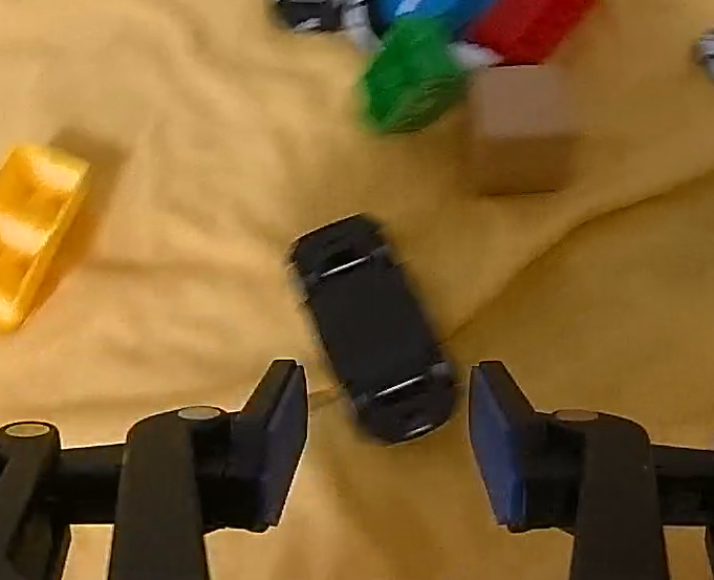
camera range to the spot at <207, 358> (m)	0.213
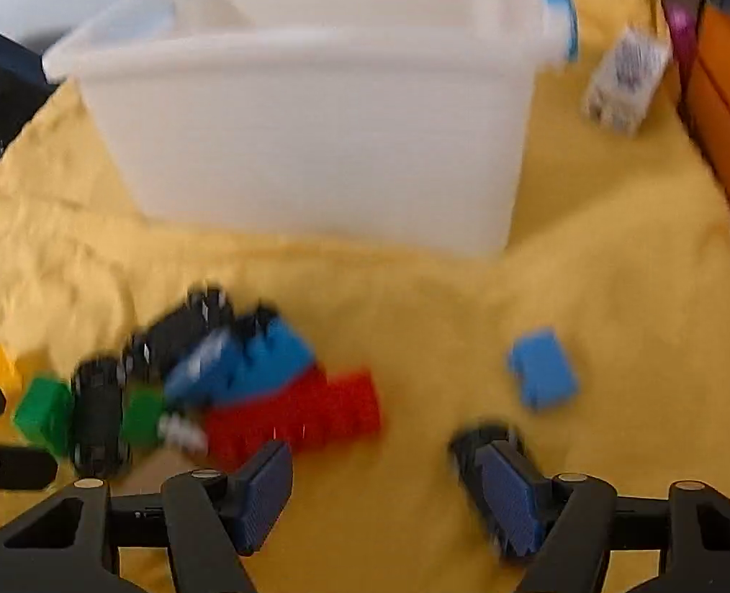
camera range to the spot at <145, 328> (m)	0.270
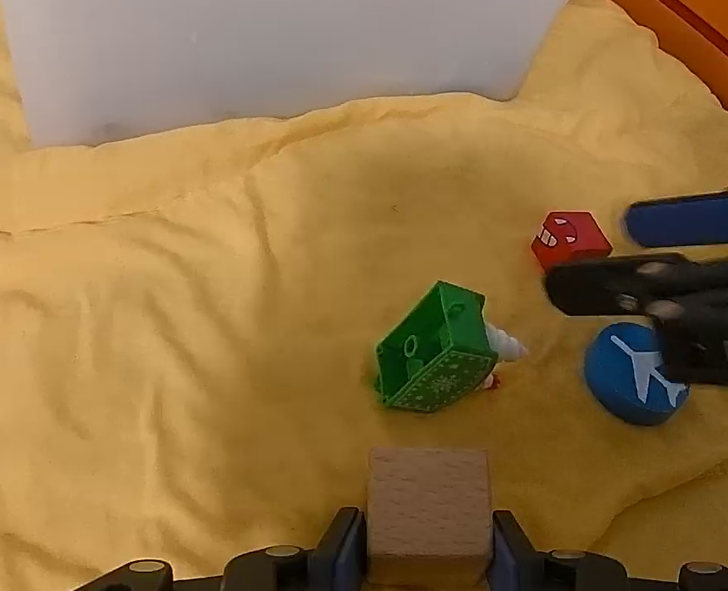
camera range to the spot at <132, 381> (m)	0.171
